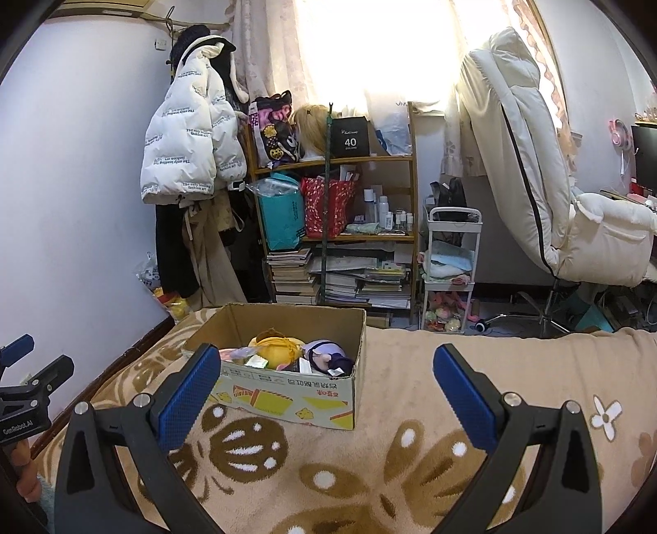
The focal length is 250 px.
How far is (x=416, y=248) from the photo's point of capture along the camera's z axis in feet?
3.292

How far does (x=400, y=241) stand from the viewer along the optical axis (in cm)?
104.6

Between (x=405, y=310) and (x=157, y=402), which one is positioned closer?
(x=157, y=402)

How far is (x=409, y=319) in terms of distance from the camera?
1.159 meters

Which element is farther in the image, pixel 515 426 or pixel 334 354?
pixel 334 354

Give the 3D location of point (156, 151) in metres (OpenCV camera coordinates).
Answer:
(-0.598, -0.424, 0.666)

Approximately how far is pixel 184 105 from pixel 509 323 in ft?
5.554

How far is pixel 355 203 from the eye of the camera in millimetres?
1140

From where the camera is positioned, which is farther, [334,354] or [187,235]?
[187,235]

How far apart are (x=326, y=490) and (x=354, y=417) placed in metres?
0.105

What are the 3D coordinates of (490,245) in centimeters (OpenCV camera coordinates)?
(87.2, -14.5, 115.1)

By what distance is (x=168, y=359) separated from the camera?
456 millimetres

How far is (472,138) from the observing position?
2.845ft

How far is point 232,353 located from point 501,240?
1349 mm

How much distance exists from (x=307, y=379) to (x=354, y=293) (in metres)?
0.919

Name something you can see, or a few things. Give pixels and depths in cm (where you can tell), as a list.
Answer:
- box (295, 394): 27.8 cm
- reclined white chair (546, 185)
- white rolling cart (449, 263): 88.0 cm

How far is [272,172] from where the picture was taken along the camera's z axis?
1.014 meters

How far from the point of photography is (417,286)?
1.116 m
